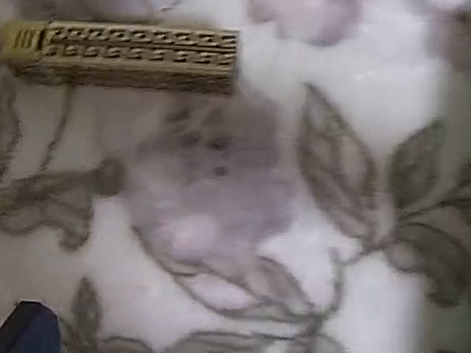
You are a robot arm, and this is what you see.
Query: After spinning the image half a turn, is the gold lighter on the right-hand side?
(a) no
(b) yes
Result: b
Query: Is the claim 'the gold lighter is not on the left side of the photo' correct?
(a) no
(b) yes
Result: a
